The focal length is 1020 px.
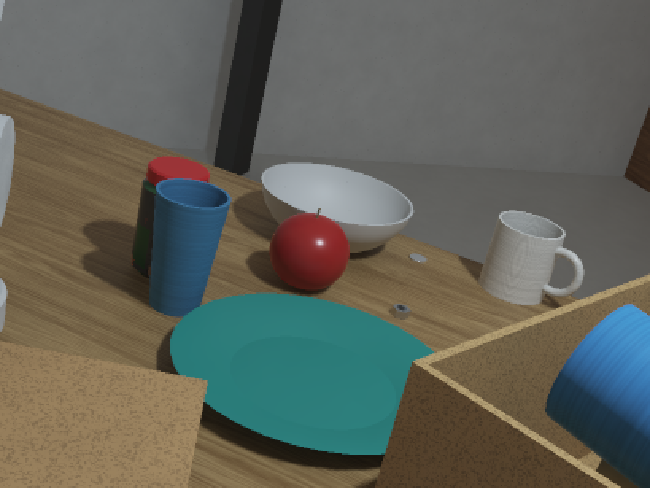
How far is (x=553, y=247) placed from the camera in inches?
42.79

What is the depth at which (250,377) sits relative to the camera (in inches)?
33.01

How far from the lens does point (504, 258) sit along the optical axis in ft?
3.60

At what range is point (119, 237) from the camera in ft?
3.41

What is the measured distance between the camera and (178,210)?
2.831ft

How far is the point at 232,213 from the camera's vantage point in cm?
116.3
